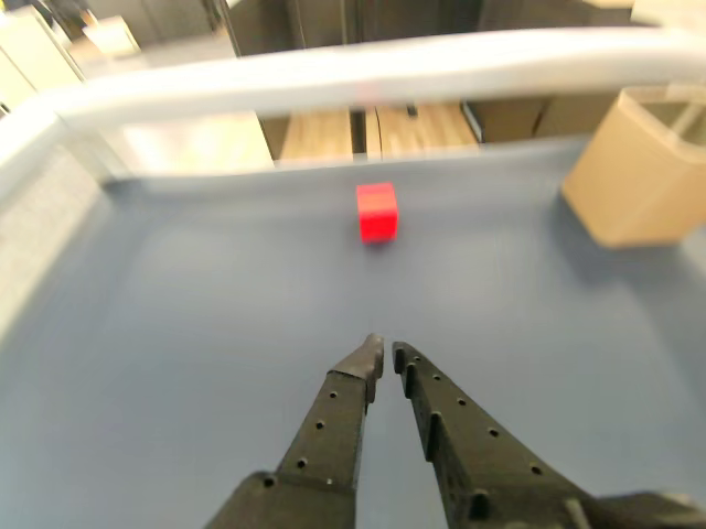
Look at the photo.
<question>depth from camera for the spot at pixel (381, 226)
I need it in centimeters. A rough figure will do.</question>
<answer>Approximately 37 centimeters</answer>
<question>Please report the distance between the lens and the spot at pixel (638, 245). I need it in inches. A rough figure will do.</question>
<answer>Approximately 13 inches</answer>
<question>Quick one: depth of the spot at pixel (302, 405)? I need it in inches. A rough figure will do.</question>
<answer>Approximately 11 inches</answer>
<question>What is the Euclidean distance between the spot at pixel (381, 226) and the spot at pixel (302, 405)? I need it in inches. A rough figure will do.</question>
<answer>Approximately 9 inches</answer>
